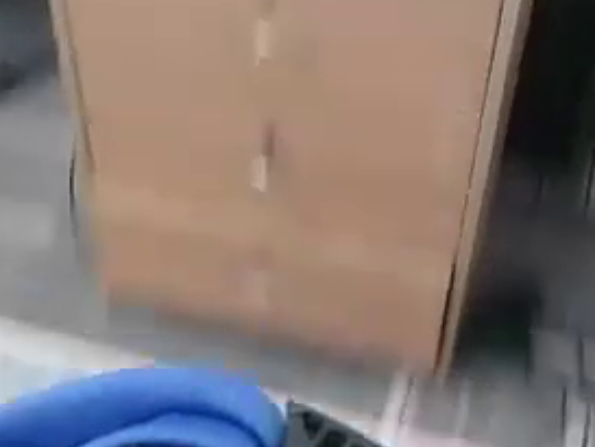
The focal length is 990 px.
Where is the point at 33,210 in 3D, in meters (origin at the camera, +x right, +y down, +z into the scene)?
(-0.422, -0.021, 1.594)

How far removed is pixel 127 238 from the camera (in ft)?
4.75

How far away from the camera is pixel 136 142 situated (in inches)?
52.50

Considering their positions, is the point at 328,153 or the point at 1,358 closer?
the point at 1,358

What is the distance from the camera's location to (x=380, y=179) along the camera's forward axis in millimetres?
1261

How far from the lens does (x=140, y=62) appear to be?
1.24 meters

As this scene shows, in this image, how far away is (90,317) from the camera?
144.2cm

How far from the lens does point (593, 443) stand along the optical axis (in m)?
1.29

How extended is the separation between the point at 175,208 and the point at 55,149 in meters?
0.40

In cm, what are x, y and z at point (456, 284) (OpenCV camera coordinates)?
(21.7, 8.3, 134.0)

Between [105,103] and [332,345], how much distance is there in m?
0.47

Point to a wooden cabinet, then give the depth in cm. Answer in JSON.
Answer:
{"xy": [286, 114], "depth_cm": 123.6}

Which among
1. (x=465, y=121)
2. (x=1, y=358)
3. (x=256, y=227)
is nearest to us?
(x=1, y=358)

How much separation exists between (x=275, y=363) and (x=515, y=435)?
34.2 centimetres

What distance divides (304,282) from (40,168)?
0.53 m

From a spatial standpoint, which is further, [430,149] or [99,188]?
[99,188]

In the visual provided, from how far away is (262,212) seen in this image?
1.36 meters

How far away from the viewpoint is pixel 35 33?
1834 mm
